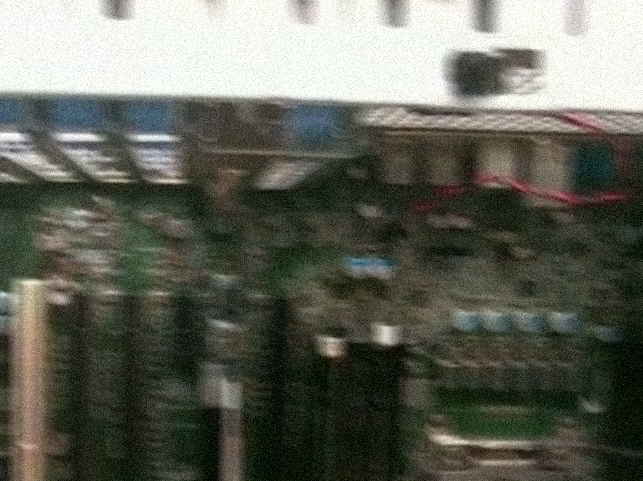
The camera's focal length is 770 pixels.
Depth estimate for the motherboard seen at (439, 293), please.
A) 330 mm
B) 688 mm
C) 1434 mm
A
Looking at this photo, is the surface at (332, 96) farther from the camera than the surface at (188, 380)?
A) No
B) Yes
A
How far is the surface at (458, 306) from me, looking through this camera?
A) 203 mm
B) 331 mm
B
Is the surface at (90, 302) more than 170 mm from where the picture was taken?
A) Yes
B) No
A
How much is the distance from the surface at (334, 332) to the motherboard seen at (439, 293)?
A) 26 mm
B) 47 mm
B
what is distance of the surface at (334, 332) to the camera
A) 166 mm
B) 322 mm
B
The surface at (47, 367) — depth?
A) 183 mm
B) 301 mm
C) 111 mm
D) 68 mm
B
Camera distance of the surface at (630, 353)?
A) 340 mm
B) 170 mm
A
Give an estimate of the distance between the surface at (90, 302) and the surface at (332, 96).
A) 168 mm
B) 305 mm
A
